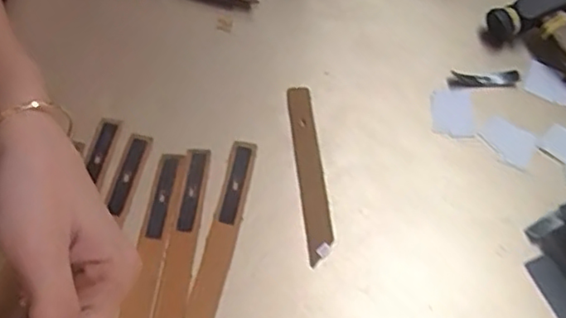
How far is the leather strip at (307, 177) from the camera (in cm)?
39.0
